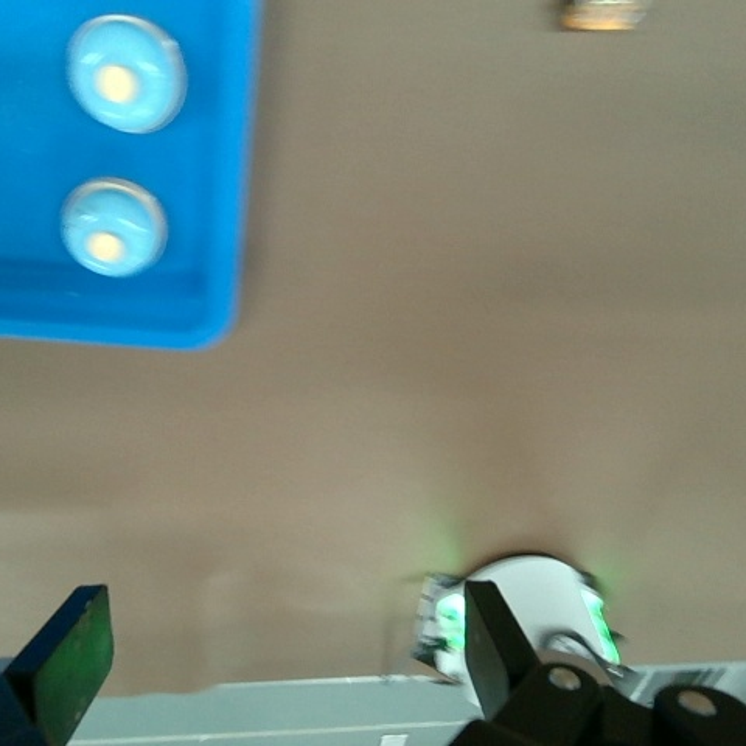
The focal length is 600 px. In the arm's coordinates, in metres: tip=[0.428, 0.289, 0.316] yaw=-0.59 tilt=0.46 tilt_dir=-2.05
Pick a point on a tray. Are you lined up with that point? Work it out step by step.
Tray: at (216, 187)
Going straight down, the gripper lands at: (280, 220)
Gap right in the picture: about -0.043 m
Gap up in the picture: about 0.027 m
Picture right, in the arm's axes = (cos(yaw), sin(yaw)) = (cos(-0.59), sin(-0.59)) = (0.831, -0.556)
Picture up, in the arm's axes = (-sin(yaw), cos(yaw)) = (0.556, 0.831)
Move = gap right * picture right + gap up * picture up = -0.043 * (0.831, -0.556) + 0.027 * (0.556, 0.831) = (-0.021, 0.046) m
Goal = tip + move = (0.428, 0.289) + (-0.021, 0.046) = (0.407, 0.335) m
Distance to move = sqrt((-0.021)^2 + 0.046^2) = 0.051 m
Lined up (within 0.02 m)? 0.051 >= 0.02, so no
